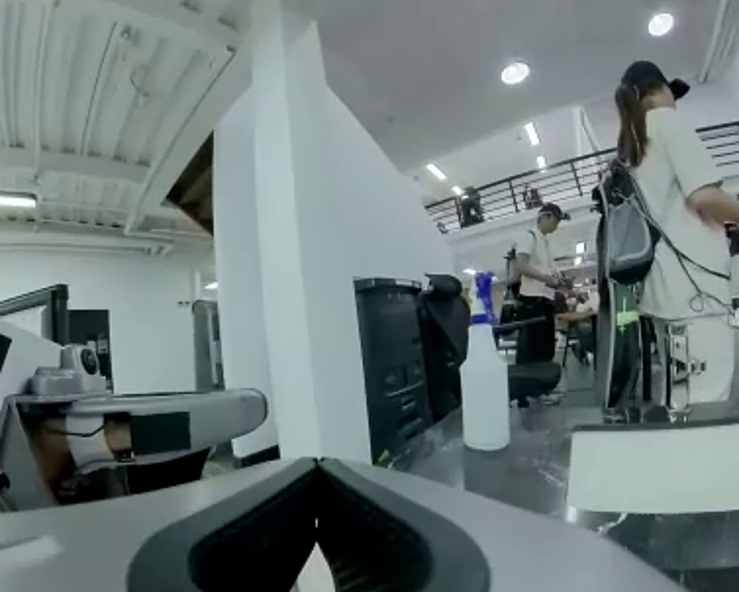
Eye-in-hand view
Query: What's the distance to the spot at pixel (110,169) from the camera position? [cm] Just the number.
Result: 196.5
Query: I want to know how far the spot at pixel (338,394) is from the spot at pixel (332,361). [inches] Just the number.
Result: 4.1
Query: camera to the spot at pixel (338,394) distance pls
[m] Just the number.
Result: 0.846
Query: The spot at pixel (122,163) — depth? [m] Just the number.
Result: 2.046
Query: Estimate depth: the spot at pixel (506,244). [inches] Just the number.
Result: 228.4
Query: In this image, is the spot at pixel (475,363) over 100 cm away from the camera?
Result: no
